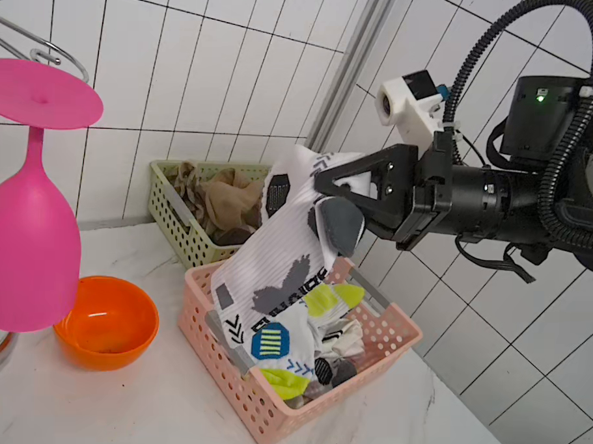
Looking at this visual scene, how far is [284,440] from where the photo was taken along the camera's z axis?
488mm

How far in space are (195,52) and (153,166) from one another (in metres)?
0.168

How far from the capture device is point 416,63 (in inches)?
30.80

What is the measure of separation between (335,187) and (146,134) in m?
0.385

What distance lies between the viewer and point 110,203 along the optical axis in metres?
0.681

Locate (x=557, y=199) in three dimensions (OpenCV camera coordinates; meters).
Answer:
(0.197, -0.014, 0.370)

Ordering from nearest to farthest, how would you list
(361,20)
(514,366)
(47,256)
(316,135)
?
(47,256) < (514,366) < (361,20) < (316,135)

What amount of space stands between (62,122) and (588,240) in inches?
14.37

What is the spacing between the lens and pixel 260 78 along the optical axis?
2.460ft

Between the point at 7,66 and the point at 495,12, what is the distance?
659 mm

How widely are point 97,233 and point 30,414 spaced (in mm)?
287

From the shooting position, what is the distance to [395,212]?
37.2 cm

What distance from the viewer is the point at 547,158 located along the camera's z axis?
0.372 m

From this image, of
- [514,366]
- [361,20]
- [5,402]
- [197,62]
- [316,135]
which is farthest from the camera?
[316,135]

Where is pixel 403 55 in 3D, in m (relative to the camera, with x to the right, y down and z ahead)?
(0.173, -0.256, 0.795)

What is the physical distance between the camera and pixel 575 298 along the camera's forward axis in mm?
651

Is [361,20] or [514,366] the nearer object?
[514,366]

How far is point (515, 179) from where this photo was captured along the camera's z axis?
1.267 feet

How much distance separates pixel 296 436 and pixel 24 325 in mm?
327

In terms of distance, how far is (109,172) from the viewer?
648 millimetres

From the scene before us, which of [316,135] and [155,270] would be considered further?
[316,135]

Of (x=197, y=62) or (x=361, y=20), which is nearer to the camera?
(x=197, y=62)

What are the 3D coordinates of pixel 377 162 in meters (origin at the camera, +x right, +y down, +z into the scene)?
(0.065, -0.045, 0.390)
